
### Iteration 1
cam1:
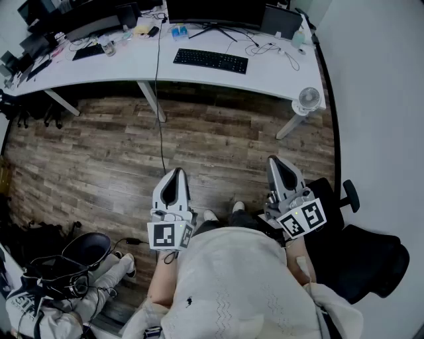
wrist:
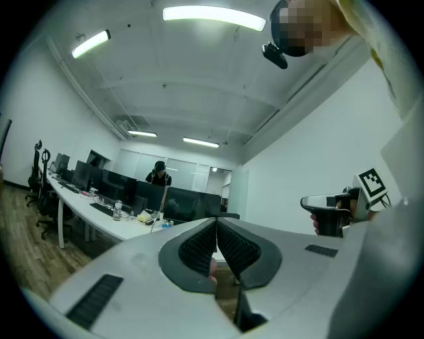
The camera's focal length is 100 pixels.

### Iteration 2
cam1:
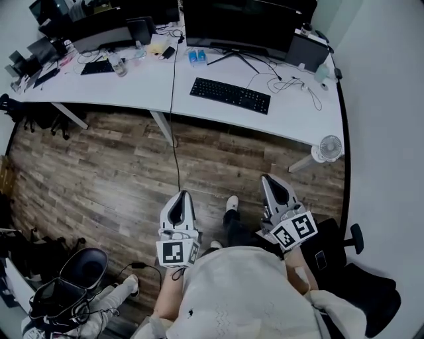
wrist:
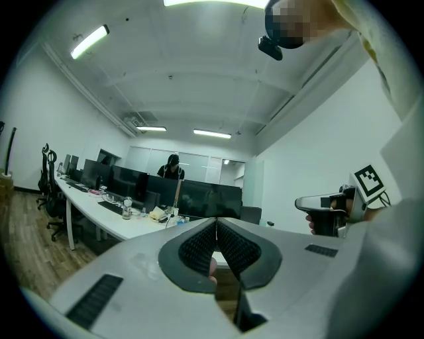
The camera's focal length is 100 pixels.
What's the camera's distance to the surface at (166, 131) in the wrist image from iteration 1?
383 cm
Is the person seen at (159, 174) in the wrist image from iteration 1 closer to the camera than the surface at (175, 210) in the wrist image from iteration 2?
no
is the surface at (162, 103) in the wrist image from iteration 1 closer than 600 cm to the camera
yes
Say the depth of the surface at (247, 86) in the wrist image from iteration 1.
176 cm
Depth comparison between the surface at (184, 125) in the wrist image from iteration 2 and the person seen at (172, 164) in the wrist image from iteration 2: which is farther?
the surface at (184, 125) in the wrist image from iteration 2
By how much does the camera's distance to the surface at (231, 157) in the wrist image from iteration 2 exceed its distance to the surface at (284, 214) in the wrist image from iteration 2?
212 cm
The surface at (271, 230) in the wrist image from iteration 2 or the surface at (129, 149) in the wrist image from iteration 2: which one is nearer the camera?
the surface at (271, 230) in the wrist image from iteration 2
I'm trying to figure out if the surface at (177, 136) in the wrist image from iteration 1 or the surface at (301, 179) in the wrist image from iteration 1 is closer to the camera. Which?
the surface at (301, 179) in the wrist image from iteration 1
